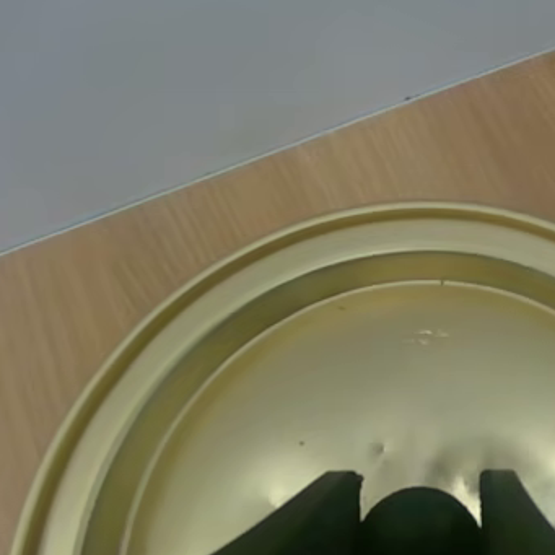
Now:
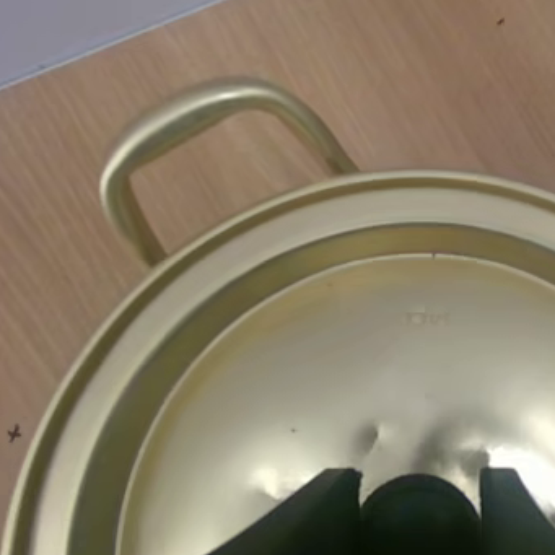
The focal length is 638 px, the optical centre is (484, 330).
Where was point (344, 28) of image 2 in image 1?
[443, 151]
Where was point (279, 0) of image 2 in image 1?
[392, 126]
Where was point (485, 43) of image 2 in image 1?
out of view
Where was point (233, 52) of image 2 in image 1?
[354, 167]
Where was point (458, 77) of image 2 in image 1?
[533, 196]
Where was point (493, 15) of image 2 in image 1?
out of view
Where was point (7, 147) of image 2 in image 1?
[177, 236]
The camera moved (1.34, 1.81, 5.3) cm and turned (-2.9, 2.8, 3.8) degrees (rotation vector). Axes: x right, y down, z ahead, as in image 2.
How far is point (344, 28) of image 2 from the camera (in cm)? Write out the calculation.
In image 1: (443, 151)
Lens distortion: small
Without the rotation = (443, 151) rotated by (2.9, -2.8, -3.8) degrees = (398, 119)
Disparity in y = 119 - 28 = 91 px
Pixels from centre = 119 - 330 = -211 px
Depth = (focal length * move down - pixels from centre * move ahead) / disparity = (638 * 1.81 - (-211) * 5.3) / 91 = (1154.78 - (-1118.3)) / 91 = 2273.08 / 91 = 25.0 cm
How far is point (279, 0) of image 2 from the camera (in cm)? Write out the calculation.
In image 1: (392, 126)
Lens distortion: small
Without the rotation = (392, 126) rotated by (2.9, -2.8, -3.8) degrees = (343, 96)
Disparity in y = 96 - 0 = 96 px
Pixels from centre = 96 - 330 = -234 px
Depth = (focal length * move down - pixels from centre * move ahead) / disparity = (638 * 1.81 - (-234) * 5.3) / 96 = (1154.78 - (-1240.2)) / 96 = 2394.98 / 96 = 24.9 cm
